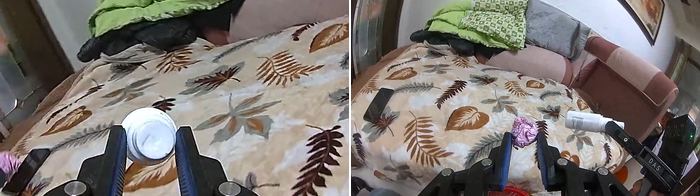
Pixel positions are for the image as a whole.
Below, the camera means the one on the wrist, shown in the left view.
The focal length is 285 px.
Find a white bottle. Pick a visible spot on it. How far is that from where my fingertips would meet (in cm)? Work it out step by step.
Where the fingertips would meet: at (150, 138), depth ≈ 12.9 cm
White bottle: at (151, 142), depth ≈ 12.0 cm
Forward = object depth − fingertip depth = 12.0 − 12.9 = -0.9 cm
Right of the fingertips ≈ 0.1 cm
Down from the fingertips ≈ -0.1 cm
Total distance = √(forward² + right² + down²) = √((-0.9)² + 0.1² + (-0.1)²) = 0.9 cm
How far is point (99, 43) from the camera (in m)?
1.052
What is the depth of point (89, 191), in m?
0.080
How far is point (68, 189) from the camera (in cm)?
7.9
